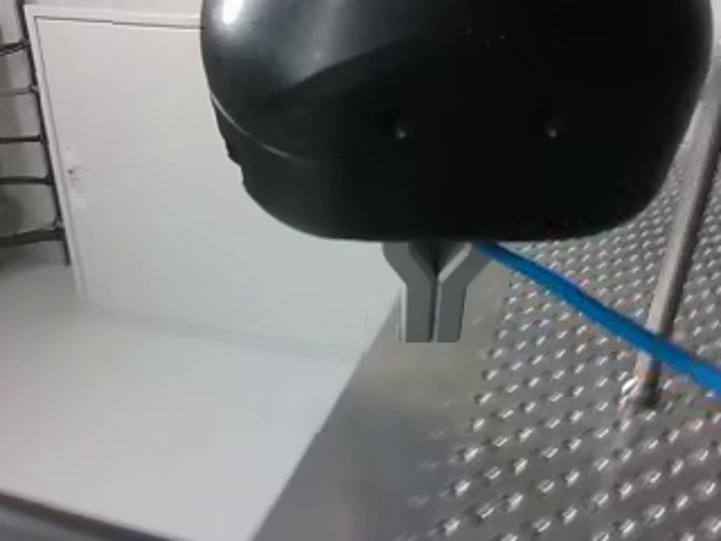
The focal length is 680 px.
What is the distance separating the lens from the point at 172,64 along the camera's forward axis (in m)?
1.355

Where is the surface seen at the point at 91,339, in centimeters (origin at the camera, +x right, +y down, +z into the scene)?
(-61.8, 15.9, 159.5)

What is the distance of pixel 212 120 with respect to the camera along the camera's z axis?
138.0 centimetres

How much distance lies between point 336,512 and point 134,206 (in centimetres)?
139.6

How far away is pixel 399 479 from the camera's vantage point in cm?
25.9

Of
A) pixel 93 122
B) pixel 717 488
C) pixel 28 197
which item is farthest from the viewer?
pixel 28 197

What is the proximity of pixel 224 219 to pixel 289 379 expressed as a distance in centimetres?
36.8

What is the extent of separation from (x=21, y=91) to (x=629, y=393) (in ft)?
5.800

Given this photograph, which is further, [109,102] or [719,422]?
[109,102]

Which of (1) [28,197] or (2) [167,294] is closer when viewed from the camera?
(2) [167,294]

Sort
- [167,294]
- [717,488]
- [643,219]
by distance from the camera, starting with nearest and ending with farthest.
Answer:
[717,488], [643,219], [167,294]

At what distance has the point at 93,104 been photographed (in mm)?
1454

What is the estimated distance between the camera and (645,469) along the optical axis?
268 mm

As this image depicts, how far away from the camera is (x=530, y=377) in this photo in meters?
0.324

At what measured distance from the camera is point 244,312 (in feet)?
5.089

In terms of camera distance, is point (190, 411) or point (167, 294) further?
point (167, 294)

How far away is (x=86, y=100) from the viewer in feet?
4.770

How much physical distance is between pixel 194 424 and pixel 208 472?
0.141 metres

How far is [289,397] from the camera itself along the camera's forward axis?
4.600 ft

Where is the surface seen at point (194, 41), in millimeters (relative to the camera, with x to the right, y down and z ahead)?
(-312, -431, 1321)

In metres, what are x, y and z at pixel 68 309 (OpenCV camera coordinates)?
(-0.719, 0.098, 1.717)

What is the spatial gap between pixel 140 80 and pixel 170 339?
57.6 cm

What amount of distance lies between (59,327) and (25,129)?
527 mm
